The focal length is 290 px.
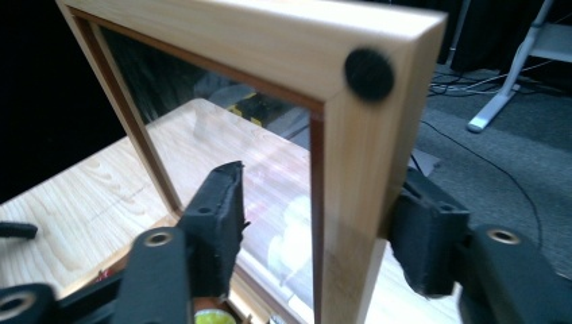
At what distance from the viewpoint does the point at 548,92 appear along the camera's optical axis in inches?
62.20

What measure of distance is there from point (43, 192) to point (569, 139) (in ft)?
6.199

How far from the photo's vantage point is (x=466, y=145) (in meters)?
1.367

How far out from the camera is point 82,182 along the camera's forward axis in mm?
482

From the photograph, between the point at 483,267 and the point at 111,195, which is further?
the point at 111,195

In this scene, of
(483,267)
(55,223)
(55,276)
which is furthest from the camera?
(55,223)

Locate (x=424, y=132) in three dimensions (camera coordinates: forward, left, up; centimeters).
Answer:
(146.1, -69.3, 14.5)

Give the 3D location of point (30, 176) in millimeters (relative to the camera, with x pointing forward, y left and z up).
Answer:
(1057, 927, -52)

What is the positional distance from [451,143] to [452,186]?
0.902 ft

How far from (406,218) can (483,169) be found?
4.688 feet

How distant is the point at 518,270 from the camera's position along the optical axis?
0.186ft

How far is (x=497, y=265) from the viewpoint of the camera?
5.8 cm

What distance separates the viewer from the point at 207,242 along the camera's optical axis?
72mm

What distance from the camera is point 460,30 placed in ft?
5.629

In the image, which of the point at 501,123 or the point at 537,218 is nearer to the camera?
the point at 537,218

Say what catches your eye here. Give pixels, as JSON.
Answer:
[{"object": "upright glass-paned lid", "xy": [364, 145]}]

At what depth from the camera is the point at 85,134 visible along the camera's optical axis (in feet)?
3.672

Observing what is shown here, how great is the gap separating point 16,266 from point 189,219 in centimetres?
46.3
